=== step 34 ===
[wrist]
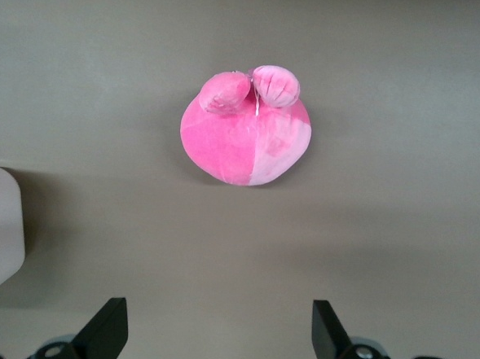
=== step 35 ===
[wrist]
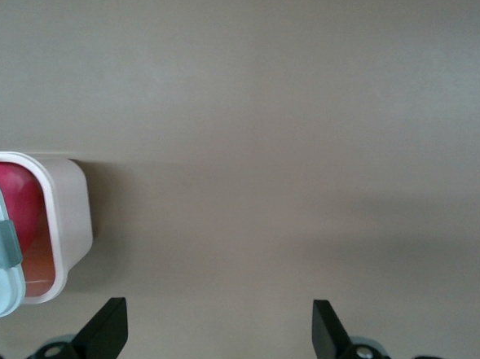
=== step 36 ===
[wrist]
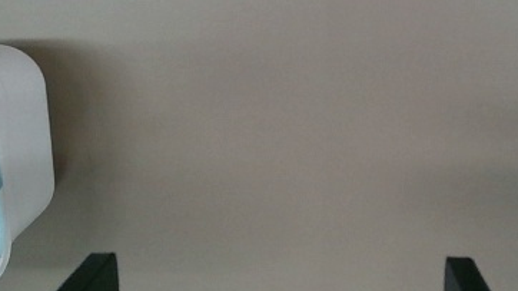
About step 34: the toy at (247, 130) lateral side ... Right.
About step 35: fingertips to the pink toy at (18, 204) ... 41 cm.
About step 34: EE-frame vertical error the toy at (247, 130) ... Up 11 cm.
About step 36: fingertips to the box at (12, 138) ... 43 cm.
